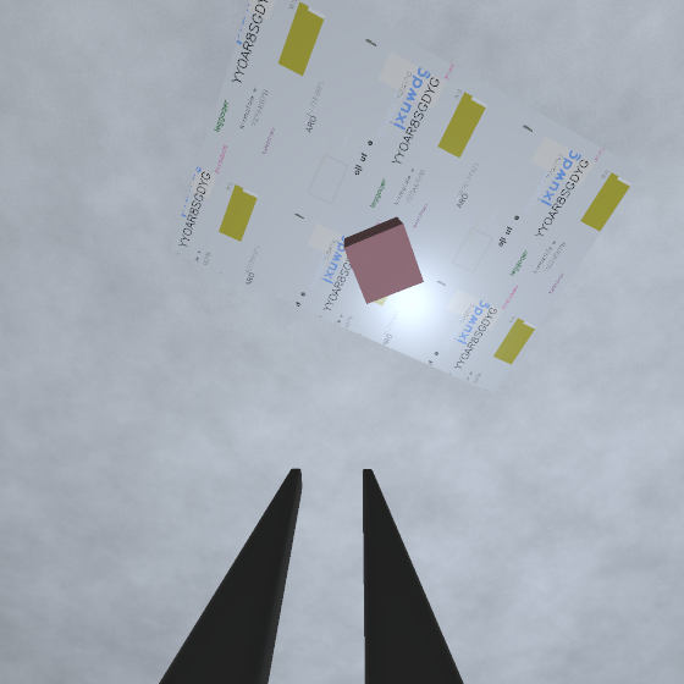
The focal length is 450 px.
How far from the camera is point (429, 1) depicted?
0.700ft

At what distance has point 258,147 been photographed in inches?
8.11

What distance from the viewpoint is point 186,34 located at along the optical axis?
219 millimetres

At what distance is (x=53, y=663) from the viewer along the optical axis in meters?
0.394

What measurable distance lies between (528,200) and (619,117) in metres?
0.075

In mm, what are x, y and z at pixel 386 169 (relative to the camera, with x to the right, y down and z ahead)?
(21, -81, 209)

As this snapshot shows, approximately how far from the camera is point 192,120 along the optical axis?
0.765 feet

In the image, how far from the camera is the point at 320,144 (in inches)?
8.09

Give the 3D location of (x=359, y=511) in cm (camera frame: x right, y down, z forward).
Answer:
(1.3, 12.4, 32.7)

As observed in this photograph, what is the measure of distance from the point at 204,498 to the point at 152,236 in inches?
7.40

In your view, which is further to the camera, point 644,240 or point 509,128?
point 644,240

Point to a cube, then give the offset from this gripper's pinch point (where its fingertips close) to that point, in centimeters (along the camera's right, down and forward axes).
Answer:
(382,260), offset (2.2, -8.4, 4.0)

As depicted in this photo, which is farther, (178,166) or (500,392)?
(500,392)

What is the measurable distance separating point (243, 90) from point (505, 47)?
0.427 ft

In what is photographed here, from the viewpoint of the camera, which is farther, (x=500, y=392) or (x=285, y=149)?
(x=500, y=392)

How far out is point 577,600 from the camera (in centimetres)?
35.8

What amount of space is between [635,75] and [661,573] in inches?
13.80

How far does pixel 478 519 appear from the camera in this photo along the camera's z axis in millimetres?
329
